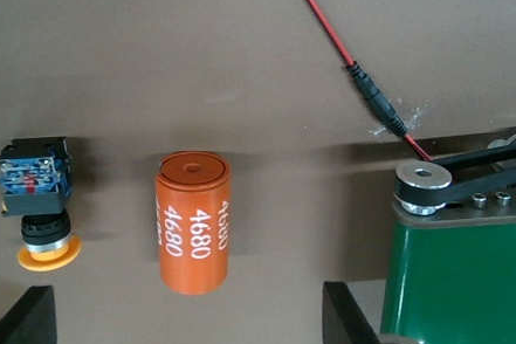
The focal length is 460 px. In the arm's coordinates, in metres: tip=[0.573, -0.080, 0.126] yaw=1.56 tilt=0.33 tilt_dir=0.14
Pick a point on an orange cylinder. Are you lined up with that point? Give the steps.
Orange cylinder: pixel (191, 178)
Going straight down, the gripper lands at: (192, 135)
Gap right in the image ≈ -0.001 m
Gap up in the image ≈ -0.012 m
Image right, in the arm's axes = (cos(yaw), sin(yaw)) = (cos(1.56), sin(1.56)) = (0.011, 1.000)
Image up, in the arm's axes = (-sin(yaw), cos(yaw)) = (-1.000, 0.011)
Move = gap right × image right + gap up × image up = -0.001 × (0.011, 1.000) + (-0.012) × (-1.000, 0.011) = (0.012, -0.001) m
New position = tip + move = (0.573, -0.080) + (0.012, -0.001) = (0.585, -0.081) m
Distance to move = √(0.012² + (-0.001)²) = 0.012 m
Lined up (within 0.02 m)? 0.012 < 0.02, so yes
